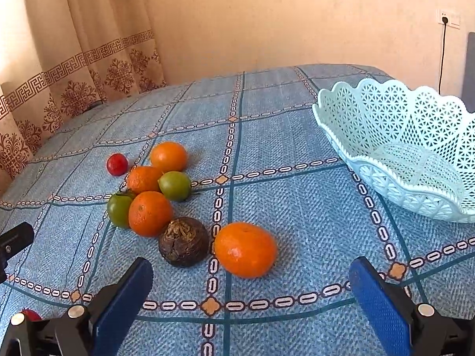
If I put my fingers on the right side of the orange at [246, 249], from the camera's view, are they between the orange at [246, 249] and the cherry tomato at [116, 162]?
No
Suppose one were moved onto the camera's line of sight to the other, both keeping their distances. Which of the cherry tomato at [116, 162] or the orange at [246, 249] would do the blocking?
The orange
In the camera image, the orange at [246, 249] is absent from which side of the cherry tomato at [116, 162]: left or right?
Left
